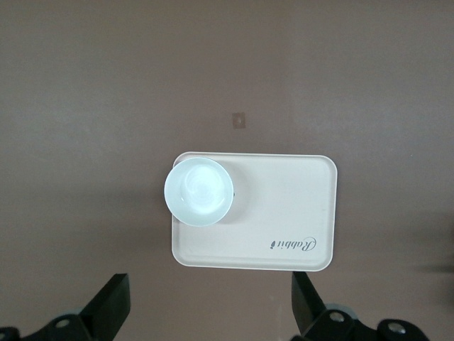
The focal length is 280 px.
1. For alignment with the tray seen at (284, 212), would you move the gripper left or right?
right
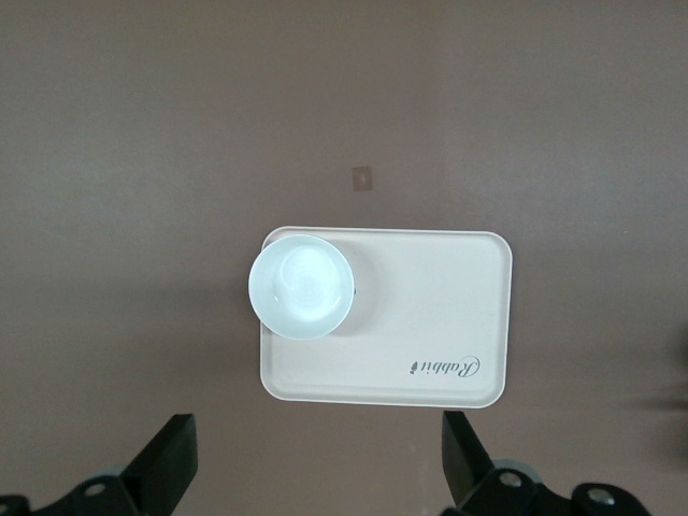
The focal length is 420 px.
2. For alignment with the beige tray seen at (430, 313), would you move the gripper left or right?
right
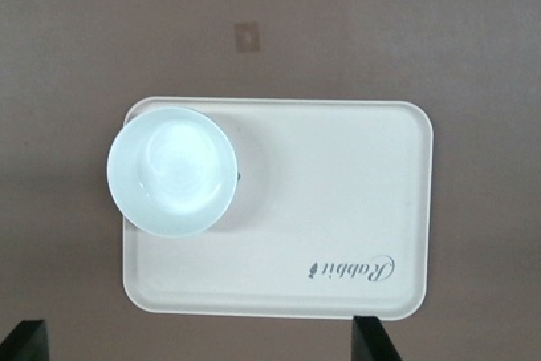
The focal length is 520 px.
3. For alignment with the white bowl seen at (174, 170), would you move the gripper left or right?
left
